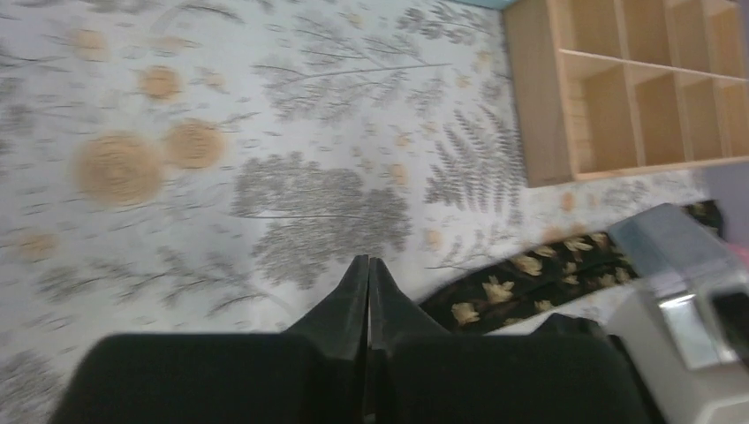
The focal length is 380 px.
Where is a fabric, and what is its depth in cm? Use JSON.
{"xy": [573, 267], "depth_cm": 37.6}
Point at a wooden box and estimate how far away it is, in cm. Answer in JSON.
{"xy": [631, 65], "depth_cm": 38.5}
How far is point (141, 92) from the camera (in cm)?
21.0
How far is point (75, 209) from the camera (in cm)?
19.2
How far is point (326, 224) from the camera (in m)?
0.26
